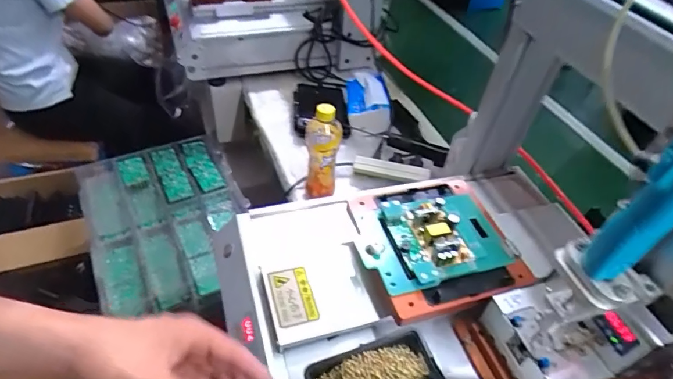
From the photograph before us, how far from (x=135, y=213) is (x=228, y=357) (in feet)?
2.72

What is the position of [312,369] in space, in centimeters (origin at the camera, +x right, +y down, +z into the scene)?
(-2.6, 19.2, 45.8)

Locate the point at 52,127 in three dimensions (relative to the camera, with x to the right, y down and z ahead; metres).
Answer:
(-0.900, -0.196, 1.357)

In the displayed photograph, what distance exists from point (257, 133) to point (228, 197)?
0.18 m

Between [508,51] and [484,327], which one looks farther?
[508,51]

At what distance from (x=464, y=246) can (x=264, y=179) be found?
849 mm

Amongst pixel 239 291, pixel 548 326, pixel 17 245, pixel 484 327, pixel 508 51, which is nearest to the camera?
pixel 548 326

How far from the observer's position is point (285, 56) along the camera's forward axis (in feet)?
3.93

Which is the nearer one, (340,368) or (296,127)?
(340,368)

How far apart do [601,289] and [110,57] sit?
1.66 metres

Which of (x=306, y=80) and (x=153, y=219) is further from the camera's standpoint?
(x=306, y=80)

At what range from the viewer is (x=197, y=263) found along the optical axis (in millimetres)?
964

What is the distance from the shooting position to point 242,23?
3.768 feet

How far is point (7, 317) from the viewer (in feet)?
1.07

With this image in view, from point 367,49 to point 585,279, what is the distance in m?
0.89

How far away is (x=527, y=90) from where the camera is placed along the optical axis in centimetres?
69.2

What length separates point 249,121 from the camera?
3.590 feet

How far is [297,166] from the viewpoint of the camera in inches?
37.91

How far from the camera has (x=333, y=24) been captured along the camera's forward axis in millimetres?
1148

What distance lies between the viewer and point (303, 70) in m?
1.21

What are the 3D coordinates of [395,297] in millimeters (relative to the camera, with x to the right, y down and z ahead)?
(71, 130, 515)

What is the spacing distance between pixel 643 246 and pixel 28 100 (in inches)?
57.61

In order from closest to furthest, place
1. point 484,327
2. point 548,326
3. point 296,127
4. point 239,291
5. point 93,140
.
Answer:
point 548,326 < point 484,327 < point 239,291 < point 296,127 < point 93,140
